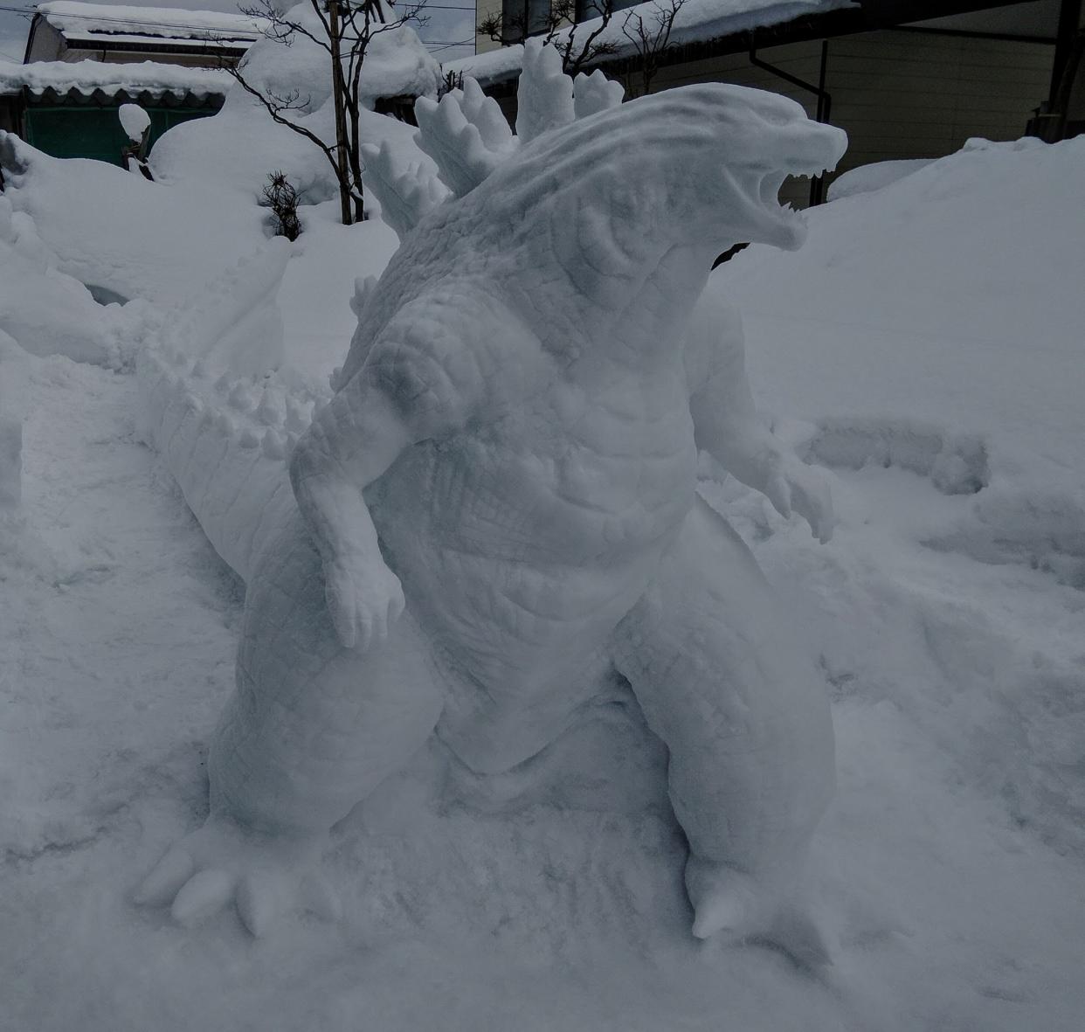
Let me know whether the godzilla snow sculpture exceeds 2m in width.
No.
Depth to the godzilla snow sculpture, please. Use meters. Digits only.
2.95
